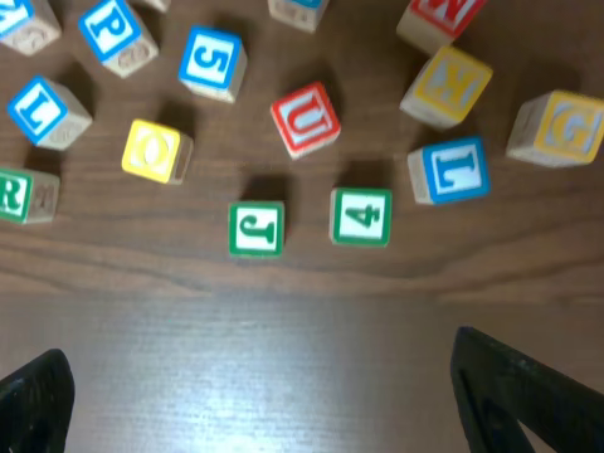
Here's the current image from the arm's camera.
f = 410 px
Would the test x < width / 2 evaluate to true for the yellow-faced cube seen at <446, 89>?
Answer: no
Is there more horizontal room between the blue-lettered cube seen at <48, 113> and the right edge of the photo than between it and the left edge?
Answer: yes
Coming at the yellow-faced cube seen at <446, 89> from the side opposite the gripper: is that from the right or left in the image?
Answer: right
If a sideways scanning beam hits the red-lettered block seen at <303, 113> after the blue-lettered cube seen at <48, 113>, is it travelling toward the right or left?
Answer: right
